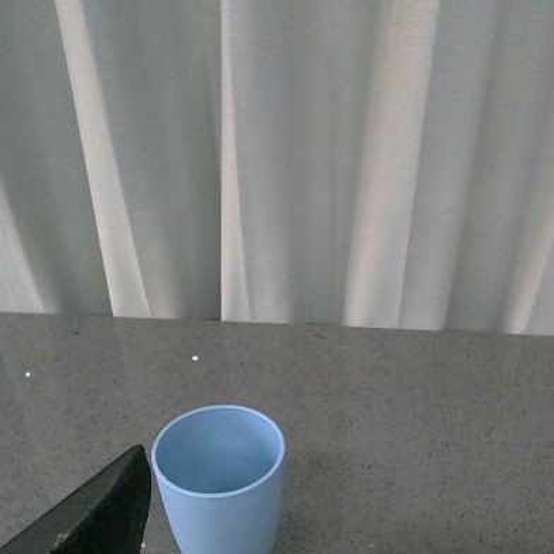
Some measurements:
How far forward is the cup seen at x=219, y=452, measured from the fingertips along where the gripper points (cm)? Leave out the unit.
22.2
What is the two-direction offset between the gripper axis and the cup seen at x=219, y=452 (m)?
left 0.082, down 0.187
